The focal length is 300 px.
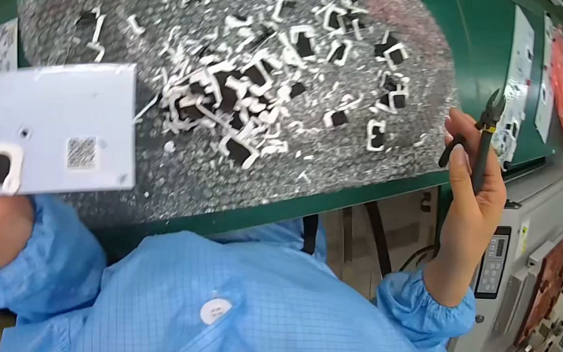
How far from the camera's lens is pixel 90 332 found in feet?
0.48

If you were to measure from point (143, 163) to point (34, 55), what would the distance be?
0.579ft

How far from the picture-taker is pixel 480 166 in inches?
8.60

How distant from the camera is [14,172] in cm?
10.7

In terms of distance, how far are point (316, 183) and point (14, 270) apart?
0.926ft

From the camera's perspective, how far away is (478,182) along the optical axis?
22.0 centimetres

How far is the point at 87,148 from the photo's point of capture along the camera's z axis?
132 mm

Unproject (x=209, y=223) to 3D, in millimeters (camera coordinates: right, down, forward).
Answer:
(-76, 50, 303)

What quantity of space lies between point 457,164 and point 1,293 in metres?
0.36

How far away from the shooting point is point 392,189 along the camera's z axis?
1.101ft

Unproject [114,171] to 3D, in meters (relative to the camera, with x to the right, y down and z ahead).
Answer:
(-0.088, -0.004, 0.139)

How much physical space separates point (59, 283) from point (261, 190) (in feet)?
0.69

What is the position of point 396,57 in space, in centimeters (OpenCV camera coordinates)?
(14.1, -13.9, 30.9)

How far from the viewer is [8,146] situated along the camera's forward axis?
0.11m

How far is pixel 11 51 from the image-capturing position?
0.20 m

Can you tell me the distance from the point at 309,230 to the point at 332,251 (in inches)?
25.93

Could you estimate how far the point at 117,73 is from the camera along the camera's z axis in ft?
0.47
